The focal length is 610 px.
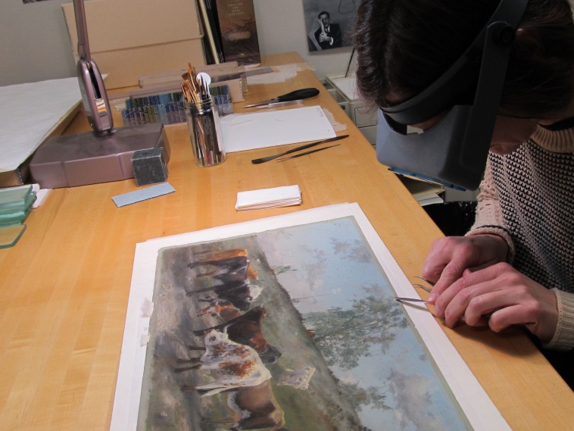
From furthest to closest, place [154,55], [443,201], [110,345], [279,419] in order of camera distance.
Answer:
1. [154,55]
2. [443,201]
3. [110,345]
4. [279,419]

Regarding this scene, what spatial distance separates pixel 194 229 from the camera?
1.01 meters

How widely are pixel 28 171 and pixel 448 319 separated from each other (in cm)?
96

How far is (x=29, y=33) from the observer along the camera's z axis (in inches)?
80.1

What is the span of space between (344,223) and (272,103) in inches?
29.4

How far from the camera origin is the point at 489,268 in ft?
2.30

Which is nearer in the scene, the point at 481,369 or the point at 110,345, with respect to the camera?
the point at 481,369

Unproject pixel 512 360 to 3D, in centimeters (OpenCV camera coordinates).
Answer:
(24, 15, 63)

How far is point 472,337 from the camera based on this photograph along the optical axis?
666mm

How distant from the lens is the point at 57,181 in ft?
4.15

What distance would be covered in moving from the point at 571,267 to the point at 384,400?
0.43 metres

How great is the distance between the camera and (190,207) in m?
1.10

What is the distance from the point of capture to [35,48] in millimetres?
2054

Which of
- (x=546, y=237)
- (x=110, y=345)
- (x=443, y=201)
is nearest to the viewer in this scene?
(x=110, y=345)

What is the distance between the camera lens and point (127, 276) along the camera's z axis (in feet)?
2.95

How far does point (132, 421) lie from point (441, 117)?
17.7 inches

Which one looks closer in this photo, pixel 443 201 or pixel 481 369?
pixel 481 369

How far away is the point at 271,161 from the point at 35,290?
20.9 inches

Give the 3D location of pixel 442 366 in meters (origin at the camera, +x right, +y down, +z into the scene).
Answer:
(0.16, 0.16, 0.62)

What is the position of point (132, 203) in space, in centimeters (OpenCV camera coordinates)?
(-29, -2, 115)

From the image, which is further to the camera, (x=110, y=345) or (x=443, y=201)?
(x=443, y=201)

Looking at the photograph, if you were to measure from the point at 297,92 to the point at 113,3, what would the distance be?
24.1 inches

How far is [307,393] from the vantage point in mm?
613
